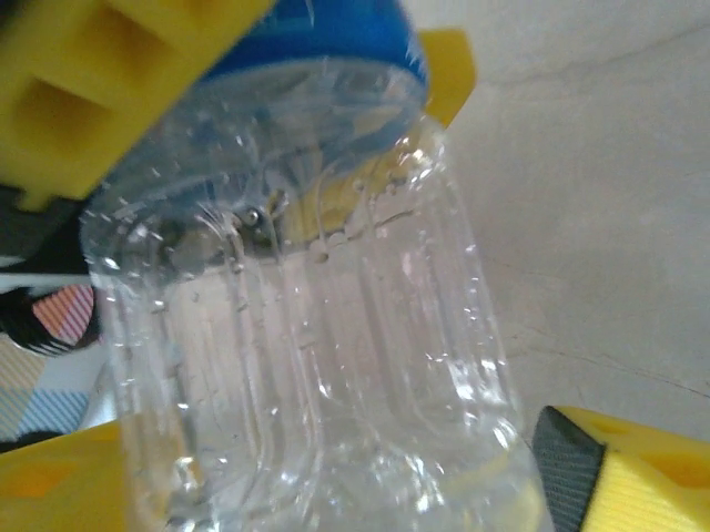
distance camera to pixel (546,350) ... 19.2 centimeters
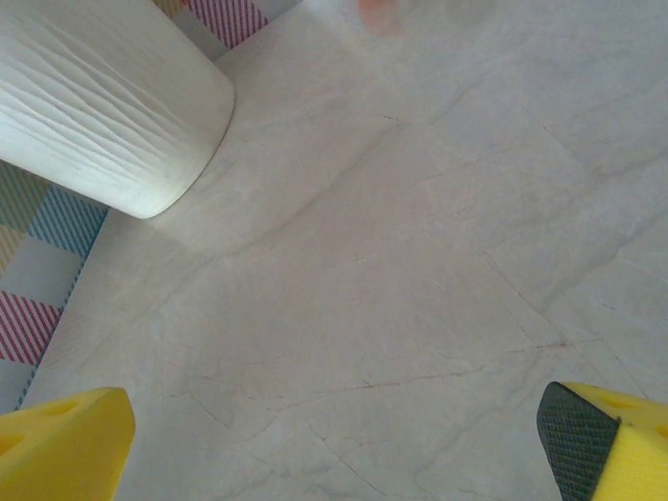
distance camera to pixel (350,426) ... 21.6 centimeters
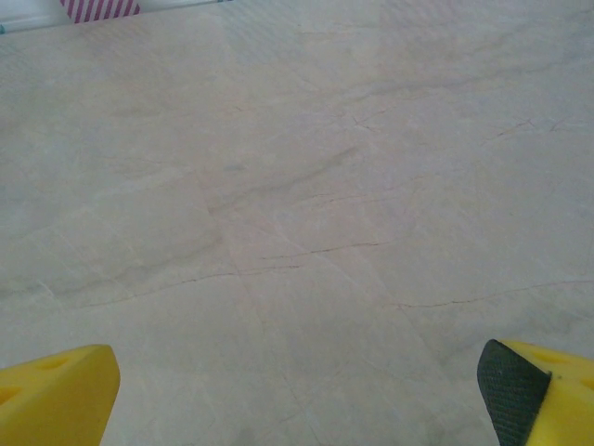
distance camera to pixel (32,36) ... 40.8 centimeters
